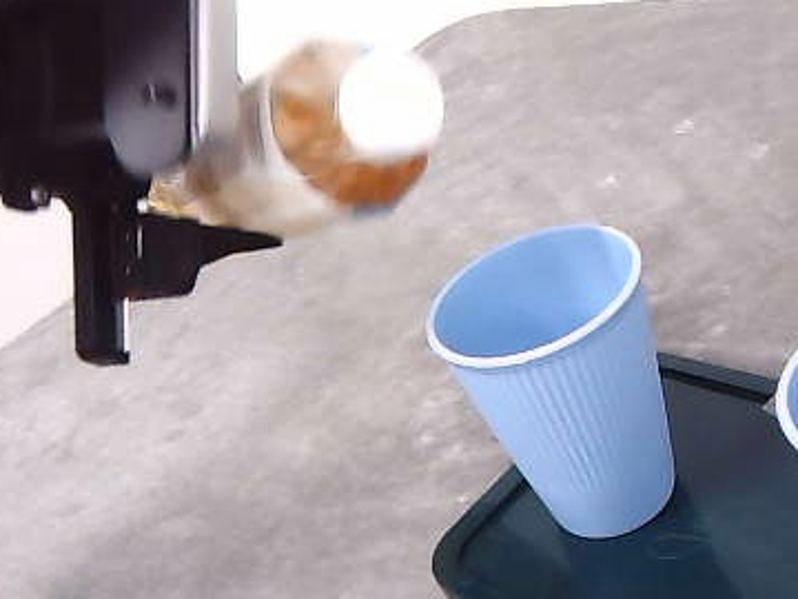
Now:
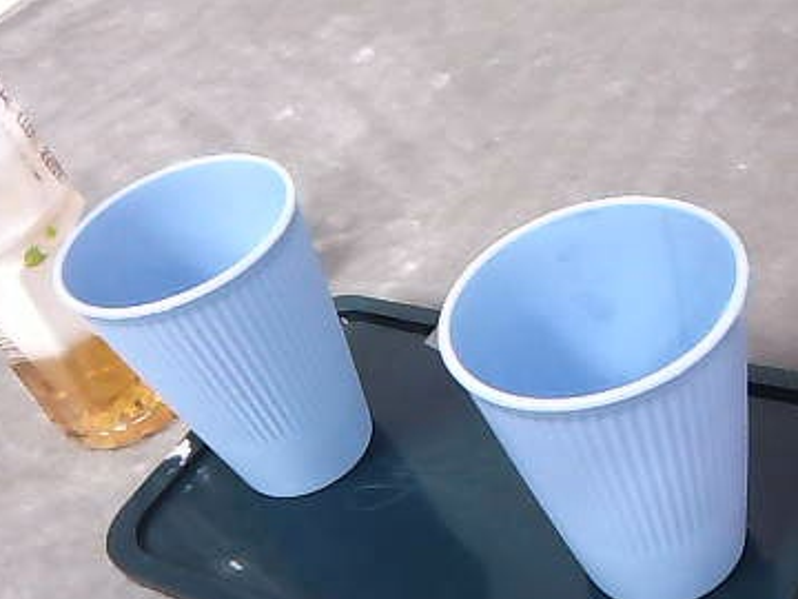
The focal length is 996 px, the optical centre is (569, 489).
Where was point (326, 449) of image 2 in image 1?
[634, 497]
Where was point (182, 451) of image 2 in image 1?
[503, 486]
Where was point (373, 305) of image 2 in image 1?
[682, 363]
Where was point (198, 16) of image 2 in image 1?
[533, 89]
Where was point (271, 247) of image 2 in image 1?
[617, 310]
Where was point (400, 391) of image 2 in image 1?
[703, 448]
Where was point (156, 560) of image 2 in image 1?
[473, 582]
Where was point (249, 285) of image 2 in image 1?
[593, 343]
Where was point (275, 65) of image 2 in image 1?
[601, 135]
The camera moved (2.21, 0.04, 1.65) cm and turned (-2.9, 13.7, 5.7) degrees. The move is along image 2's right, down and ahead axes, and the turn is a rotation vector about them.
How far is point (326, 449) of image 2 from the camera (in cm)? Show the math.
In image 1: (634, 497)
Lens distortion: small
Without the rotation = (634, 497) rotated by (2.9, -13.7, -5.7) degrees = (392, 452)
Parallax in x = 392 - 326 = 66 px
Pixels from centre = 392 - 569 = -177 px
Depth = (focal length * move right - pixels from centre * move ahead) / parallax = (996 * 2.21 - (-177) * 1.65) / 66 = (2201.16 - (-292.05)) / 66 = 2493.21 / 66 = 37.8 cm
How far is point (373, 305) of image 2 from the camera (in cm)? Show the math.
In image 1: (682, 363)
Lens distortion: small
Without the rotation = (682, 363) rotated by (2.9, -13.7, -5.7) degrees = (427, 312)
Parallax in x = 427 - 373 = 54 px
Pixels from centre = 427 - 569 = -142 px
Depth = (focal length * move right - pixels from centre * move ahead) / parallax = (996 * 2.21 - (-142) * 1.65) / 54 = (2201.16 - (-234.3)) / 54 = 2435.46 / 54 = 45.1 cm
